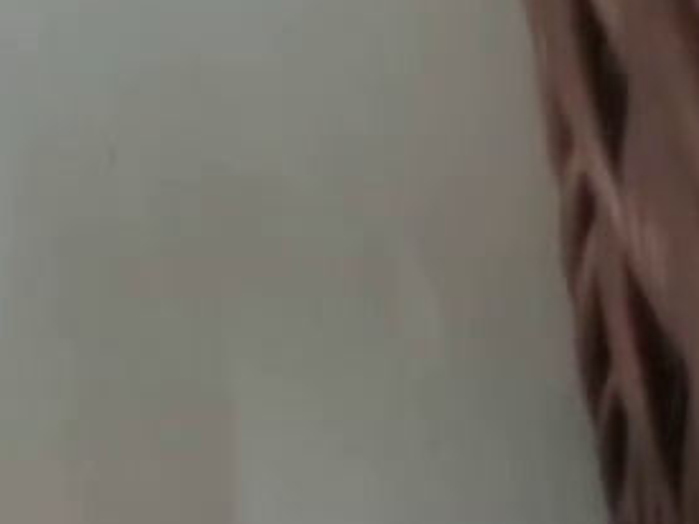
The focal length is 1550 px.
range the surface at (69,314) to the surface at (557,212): 0.05 m
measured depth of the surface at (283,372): 0.14 m
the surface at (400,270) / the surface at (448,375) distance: 0.01 m
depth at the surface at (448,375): 0.15 m
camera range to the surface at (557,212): 0.15 m
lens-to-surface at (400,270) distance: 0.15 m
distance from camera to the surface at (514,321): 0.15 m
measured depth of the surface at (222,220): 0.14 m
